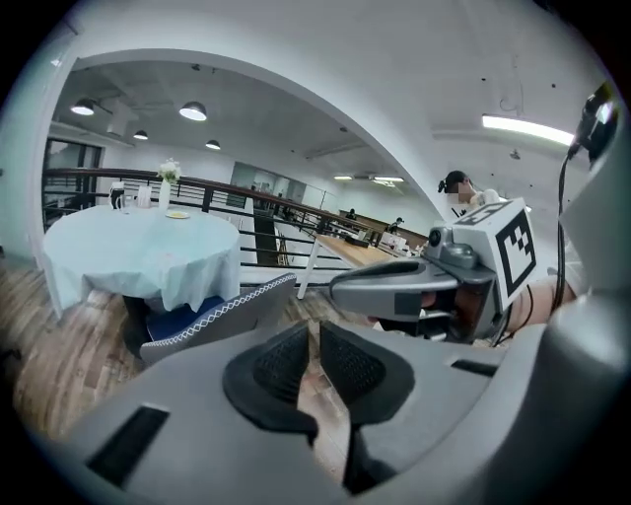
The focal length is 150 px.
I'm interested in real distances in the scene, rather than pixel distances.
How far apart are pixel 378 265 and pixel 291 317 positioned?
4.433ft

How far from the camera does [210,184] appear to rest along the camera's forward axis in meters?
1.08

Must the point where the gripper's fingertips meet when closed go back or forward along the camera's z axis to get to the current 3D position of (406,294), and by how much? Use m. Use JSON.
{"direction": "back", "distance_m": 0.021}

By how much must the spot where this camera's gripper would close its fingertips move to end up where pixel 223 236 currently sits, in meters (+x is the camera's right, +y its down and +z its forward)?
(-0.439, -0.121, 0.537)

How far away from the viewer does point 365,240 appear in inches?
67.31

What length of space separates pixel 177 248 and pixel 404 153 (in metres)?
3.10

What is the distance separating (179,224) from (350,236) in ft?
4.82

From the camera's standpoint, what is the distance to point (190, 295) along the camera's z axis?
0.39m

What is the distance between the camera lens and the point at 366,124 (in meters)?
1.51

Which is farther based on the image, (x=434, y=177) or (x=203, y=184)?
(x=434, y=177)

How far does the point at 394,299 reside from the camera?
0.307 feet

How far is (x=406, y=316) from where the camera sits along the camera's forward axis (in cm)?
9.0

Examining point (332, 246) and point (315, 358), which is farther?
point (332, 246)

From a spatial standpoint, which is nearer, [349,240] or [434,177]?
[349,240]

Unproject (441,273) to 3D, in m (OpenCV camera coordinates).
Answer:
(0.101, 0.019, 0.095)

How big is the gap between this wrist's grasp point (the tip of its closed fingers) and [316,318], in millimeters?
1458

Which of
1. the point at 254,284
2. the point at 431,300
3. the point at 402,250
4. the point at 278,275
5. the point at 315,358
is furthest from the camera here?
the point at 402,250

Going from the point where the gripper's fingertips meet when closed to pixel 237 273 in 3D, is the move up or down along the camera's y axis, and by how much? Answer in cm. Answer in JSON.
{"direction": "down", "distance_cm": 7.1}

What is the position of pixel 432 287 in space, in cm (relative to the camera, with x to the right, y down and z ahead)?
(7.9, 2.5, 8.2)

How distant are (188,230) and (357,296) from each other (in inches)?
30.55

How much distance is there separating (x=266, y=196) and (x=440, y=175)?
14.494ft

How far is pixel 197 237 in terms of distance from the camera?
53.8 centimetres

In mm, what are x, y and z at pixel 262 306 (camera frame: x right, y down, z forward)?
(-104, 116, 287)

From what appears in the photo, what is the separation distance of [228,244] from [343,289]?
0.61m

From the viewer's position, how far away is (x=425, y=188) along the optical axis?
2.74 m

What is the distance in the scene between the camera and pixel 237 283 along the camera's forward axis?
2.490ft

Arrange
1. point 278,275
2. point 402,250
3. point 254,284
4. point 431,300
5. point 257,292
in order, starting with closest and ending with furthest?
1. point 431,300
2. point 257,292
3. point 254,284
4. point 278,275
5. point 402,250
